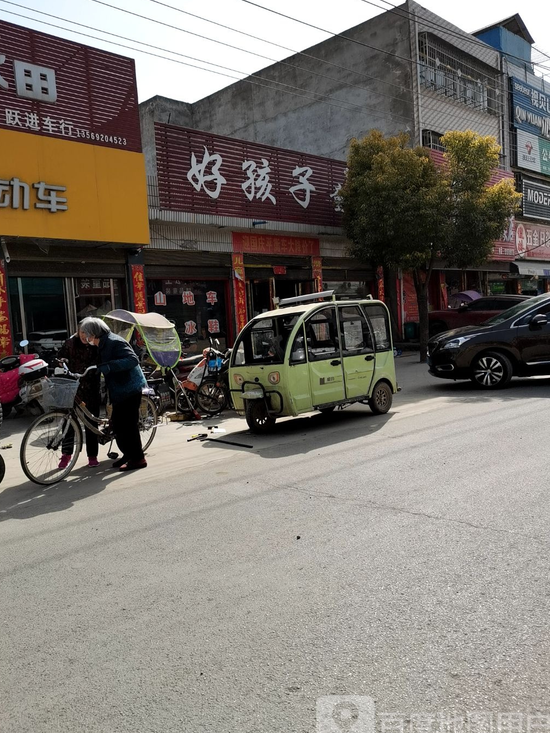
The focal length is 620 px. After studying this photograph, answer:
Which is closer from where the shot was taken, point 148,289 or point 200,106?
point 148,289

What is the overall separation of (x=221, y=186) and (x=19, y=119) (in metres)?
5.95

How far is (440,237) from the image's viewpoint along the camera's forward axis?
1722cm

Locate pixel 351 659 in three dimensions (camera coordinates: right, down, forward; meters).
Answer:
(0.36, 1.38, 2.91)

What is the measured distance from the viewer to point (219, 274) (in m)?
17.5

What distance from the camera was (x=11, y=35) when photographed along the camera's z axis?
11849 millimetres

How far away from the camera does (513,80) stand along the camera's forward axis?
30422mm

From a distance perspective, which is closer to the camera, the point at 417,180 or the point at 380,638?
the point at 380,638

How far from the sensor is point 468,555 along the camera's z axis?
4071 millimetres

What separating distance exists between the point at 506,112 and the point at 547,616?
31.9 metres

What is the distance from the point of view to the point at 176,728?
8.15ft

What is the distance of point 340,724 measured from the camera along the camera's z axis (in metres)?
2.47

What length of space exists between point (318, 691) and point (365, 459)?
438 cm

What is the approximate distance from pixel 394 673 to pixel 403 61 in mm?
25567

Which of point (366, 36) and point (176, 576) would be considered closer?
point (176, 576)

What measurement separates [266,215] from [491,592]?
51.4ft

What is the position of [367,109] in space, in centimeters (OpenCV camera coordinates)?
(373, -1042, 2530)

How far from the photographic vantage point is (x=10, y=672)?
299 cm

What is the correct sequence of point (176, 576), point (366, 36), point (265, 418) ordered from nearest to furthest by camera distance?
point (176, 576), point (265, 418), point (366, 36)

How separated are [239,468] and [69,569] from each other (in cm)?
295

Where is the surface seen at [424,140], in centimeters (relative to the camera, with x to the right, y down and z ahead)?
(596, -903, 2494)

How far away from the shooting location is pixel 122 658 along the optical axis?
3.05 m

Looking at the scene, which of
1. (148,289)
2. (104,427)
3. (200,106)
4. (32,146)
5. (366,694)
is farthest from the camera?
(200,106)
